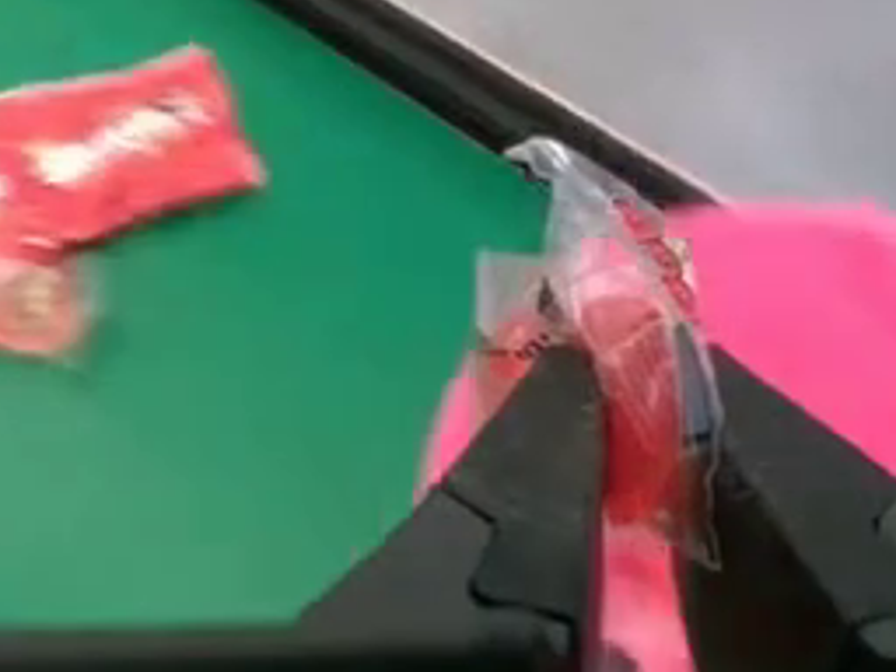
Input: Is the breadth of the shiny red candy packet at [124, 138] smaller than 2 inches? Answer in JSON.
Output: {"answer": false}
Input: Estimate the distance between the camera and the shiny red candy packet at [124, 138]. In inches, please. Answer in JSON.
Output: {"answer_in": 15.7}
